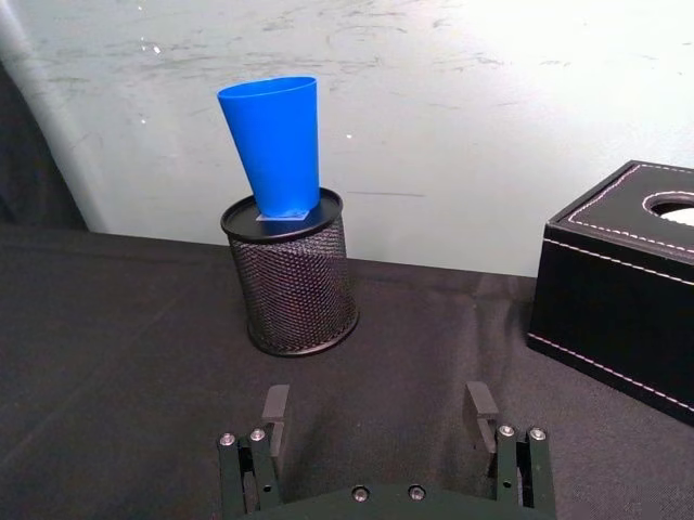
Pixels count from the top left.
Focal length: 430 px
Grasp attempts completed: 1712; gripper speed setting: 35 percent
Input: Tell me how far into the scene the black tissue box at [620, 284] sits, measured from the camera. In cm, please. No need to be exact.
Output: 22 cm
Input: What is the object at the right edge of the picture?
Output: It is a black tissue box with light stitching.
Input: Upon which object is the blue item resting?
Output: The upturned black mesh holder
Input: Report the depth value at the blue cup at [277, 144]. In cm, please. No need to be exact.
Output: 26 cm
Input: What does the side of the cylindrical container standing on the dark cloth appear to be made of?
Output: It appears to be made of black metal mesh.
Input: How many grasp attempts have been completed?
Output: 1712 grasp attempts
